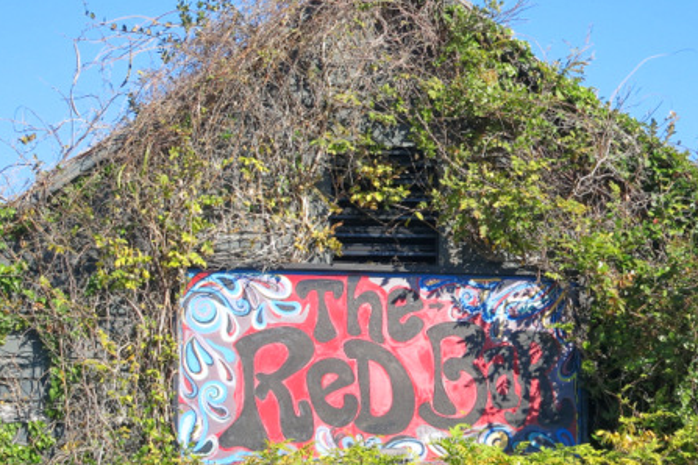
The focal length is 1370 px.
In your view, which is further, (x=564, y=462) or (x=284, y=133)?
(x=284, y=133)

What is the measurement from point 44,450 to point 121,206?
210 centimetres

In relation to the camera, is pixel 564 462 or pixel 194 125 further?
pixel 194 125

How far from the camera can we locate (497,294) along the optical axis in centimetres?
1176

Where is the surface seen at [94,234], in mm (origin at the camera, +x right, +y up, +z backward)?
(-2109, -20, -11377)

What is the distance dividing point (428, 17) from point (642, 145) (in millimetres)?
2316

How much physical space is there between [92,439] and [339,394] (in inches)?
80.3

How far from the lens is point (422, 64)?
12552 millimetres

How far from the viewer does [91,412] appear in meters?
11.0

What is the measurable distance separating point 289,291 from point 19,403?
2390mm

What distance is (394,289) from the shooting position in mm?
11692

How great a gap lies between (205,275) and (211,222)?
0.46m

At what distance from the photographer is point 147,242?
11.5m

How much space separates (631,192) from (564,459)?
3.05 meters

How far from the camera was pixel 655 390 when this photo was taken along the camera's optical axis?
1127cm

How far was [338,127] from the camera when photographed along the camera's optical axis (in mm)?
12055

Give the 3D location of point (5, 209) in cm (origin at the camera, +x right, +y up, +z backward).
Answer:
(-283, 19, -1133)

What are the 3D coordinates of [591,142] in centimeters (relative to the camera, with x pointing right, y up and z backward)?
(213, 79, -1205)

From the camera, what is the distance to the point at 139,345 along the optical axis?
11221 mm

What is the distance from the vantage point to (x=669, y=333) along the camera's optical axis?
11.0m
